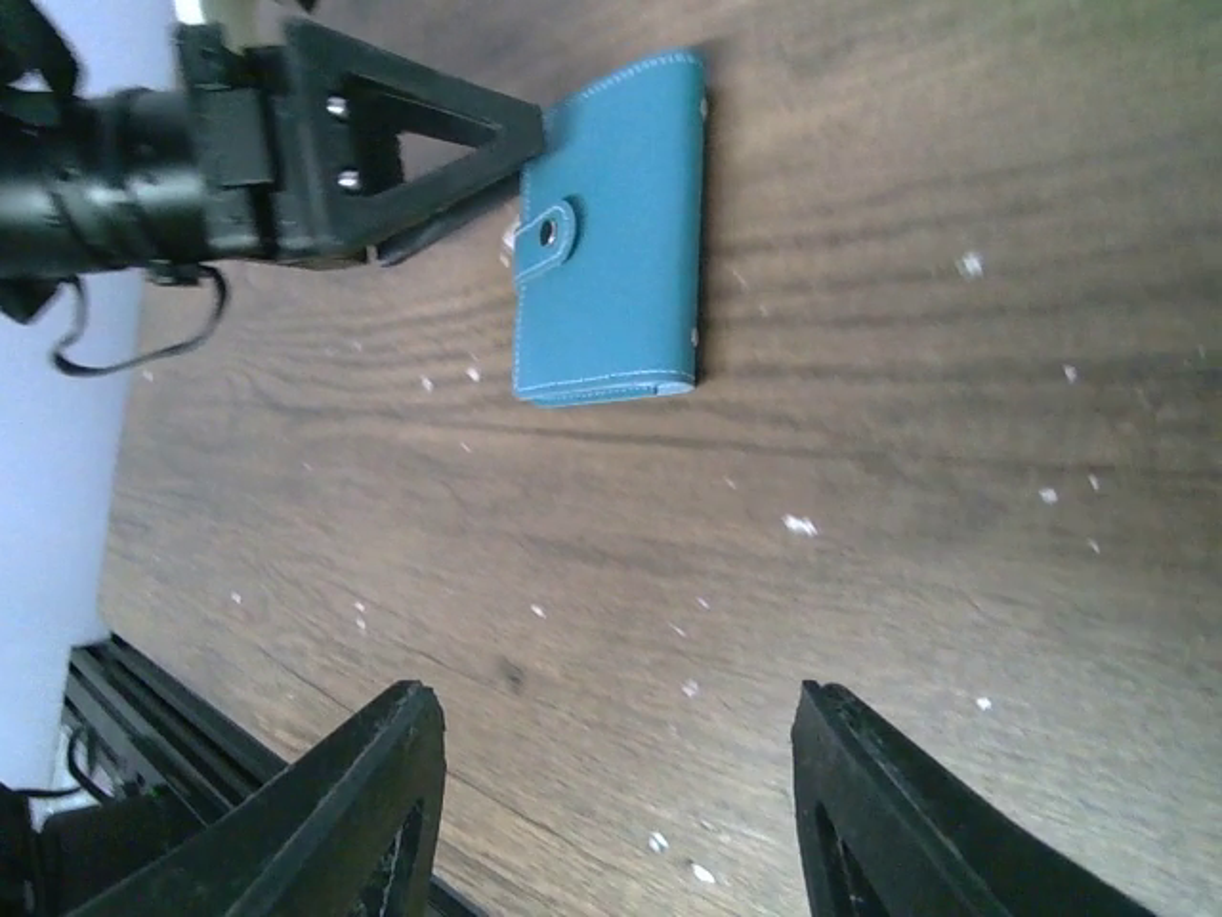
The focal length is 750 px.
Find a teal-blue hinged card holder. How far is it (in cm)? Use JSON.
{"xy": [608, 234], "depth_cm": 23.7}
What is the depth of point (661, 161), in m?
0.225
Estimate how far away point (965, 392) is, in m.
0.179
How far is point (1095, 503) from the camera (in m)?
0.158
